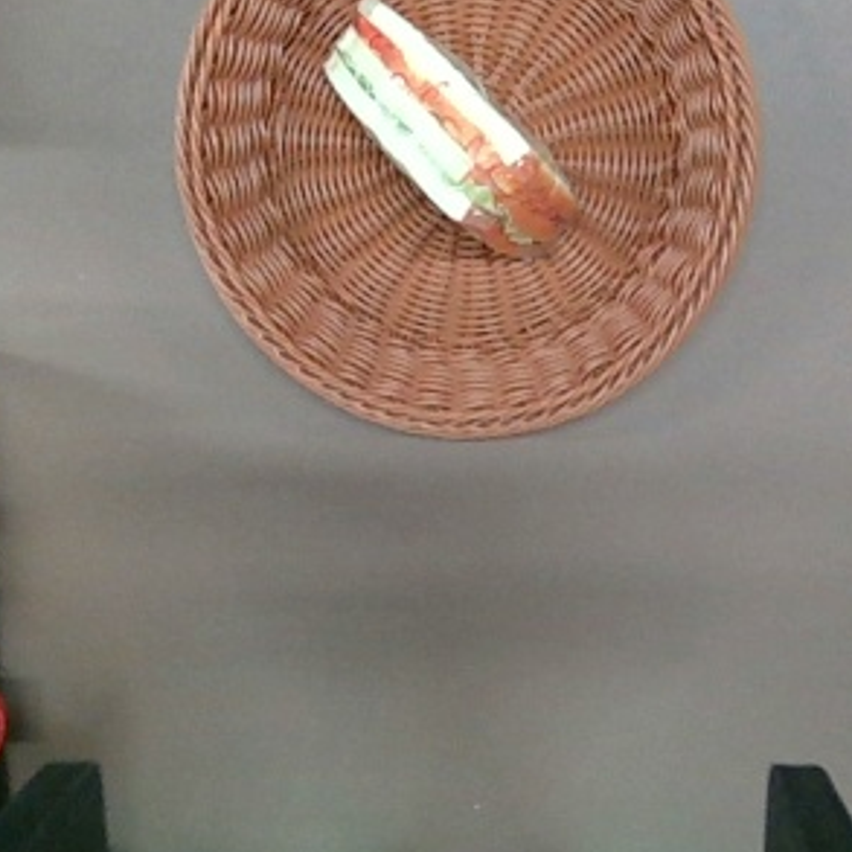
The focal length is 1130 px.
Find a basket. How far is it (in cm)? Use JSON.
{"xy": [289, 263], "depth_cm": 61.5}
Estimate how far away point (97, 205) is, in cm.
62.8
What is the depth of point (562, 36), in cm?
59.5
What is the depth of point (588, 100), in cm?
60.3
